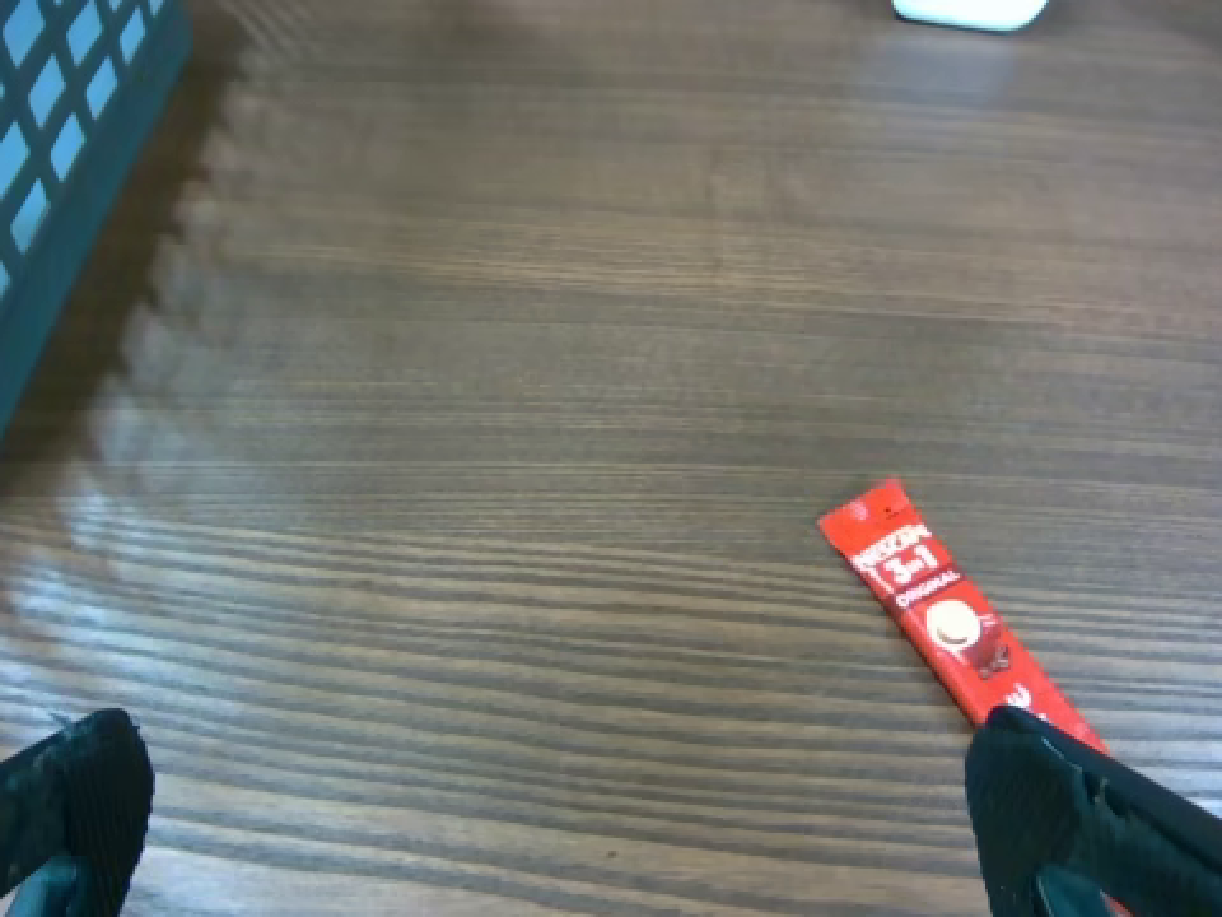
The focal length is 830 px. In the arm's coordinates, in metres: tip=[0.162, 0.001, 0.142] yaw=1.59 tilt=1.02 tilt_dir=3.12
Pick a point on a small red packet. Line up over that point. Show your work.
Small red packet: pixel (971, 648)
Where the gripper would land: (520, 882)
Error right in the picture ≈ 0.142 m
Error up in the picture ≈ 0.067 m
Picture right, in the arm's axes = (cos(yaw), sin(yaw)) = (cos(1.59), sin(1.59)) = (-0.019, 1.000)
Picture up, in the arm's axes = (-sin(yaw), cos(yaw)) = (-1.000, -0.019)
Move = error right · picture right + error up · picture up = 0.142 · (-0.019, 1.000) + 0.067 · (-1.000, -0.019) = (-0.070, 0.141) m
New position = tip + move = (0.162, 0.001) + (-0.070, 0.141) = (0.092, 0.142) m
Distance to move = √((-0.070)² + 0.141²) = 0.157 m
Lined up to begin with (within 0.02 m)? 0.157 ≥ 0.02, so no
